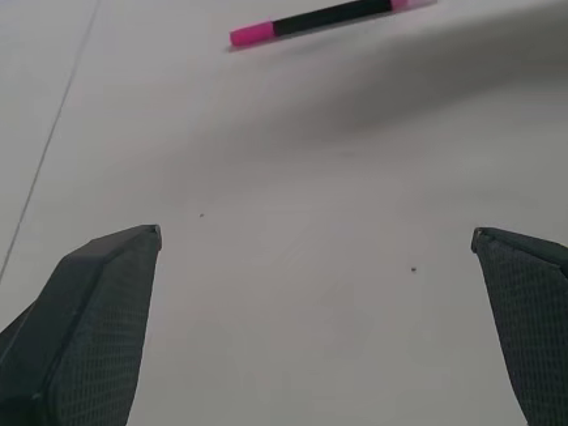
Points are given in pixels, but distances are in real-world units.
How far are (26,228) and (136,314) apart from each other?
25.9 centimetres

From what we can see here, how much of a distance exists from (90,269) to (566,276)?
0.068m

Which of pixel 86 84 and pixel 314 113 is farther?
pixel 86 84

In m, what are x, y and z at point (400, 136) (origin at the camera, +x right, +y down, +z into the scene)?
(0.058, -0.039, 0.261)

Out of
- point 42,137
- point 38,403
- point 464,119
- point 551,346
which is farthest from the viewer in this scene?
point 42,137

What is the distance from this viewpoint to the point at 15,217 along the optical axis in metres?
0.321

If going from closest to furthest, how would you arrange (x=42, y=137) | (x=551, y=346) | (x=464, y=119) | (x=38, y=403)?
(x=38, y=403) → (x=551, y=346) → (x=464, y=119) → (x=42, y=137)

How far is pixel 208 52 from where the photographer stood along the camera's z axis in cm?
37.9

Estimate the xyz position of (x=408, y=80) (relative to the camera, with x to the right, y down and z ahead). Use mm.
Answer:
(69, -74, 289)

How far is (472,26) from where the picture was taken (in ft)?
1.010

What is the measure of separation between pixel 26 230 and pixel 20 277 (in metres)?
0.037

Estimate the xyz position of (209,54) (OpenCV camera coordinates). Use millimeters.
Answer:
(-55, -117, 376)

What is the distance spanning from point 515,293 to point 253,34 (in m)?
0.316

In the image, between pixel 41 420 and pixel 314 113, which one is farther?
pixel 314 113

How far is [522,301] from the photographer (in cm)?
8.6

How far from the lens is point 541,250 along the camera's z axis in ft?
0.271

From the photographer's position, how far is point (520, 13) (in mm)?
305

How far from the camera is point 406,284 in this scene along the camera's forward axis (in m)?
0.208

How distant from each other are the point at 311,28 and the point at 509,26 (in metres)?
0.127

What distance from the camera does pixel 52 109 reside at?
397 millimetres

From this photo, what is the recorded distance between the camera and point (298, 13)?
376 mm

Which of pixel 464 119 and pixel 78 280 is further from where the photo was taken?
pixel 464 119
